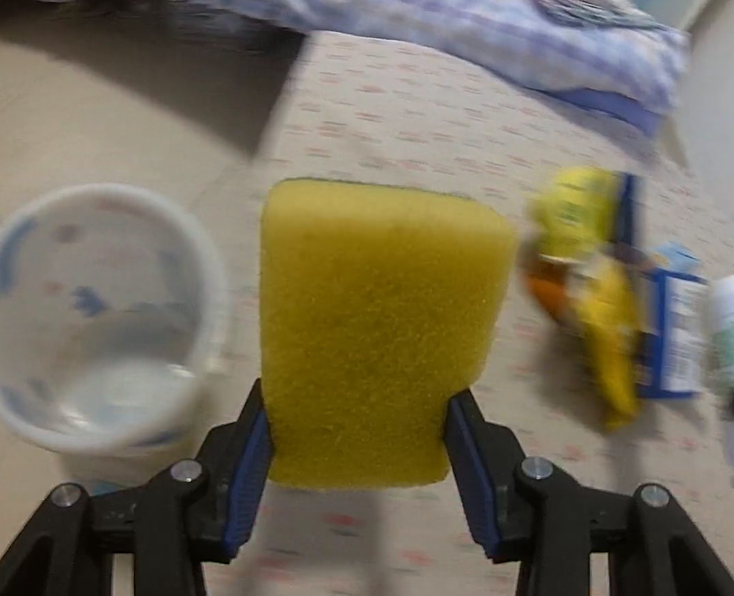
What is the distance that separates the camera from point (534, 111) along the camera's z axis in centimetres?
42.8

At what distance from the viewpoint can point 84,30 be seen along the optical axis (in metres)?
0.76

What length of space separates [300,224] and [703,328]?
0.30 metres

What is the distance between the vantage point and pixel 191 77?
0.76m

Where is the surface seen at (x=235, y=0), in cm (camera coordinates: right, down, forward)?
(-20.8, -47.1, 51.8)

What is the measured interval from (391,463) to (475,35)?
493 mm

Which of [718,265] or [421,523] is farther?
[718,265]

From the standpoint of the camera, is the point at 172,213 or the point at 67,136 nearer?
the point at 172,213

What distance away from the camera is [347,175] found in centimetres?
30.3

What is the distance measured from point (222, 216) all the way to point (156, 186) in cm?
13.3

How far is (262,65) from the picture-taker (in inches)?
32.93

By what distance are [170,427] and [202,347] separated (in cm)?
5.1

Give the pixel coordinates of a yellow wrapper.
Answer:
(601,294)

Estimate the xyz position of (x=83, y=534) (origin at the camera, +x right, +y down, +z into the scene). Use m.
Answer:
(-0.050, 0.043, 0.053)

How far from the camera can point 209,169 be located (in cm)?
66.2

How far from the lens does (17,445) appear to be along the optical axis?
1.242 feet

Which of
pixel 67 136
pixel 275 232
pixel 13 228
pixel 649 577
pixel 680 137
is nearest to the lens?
pixel 649 577

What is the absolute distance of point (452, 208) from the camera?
0.09 metres

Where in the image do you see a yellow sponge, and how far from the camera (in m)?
[381, 299], 0.091 m
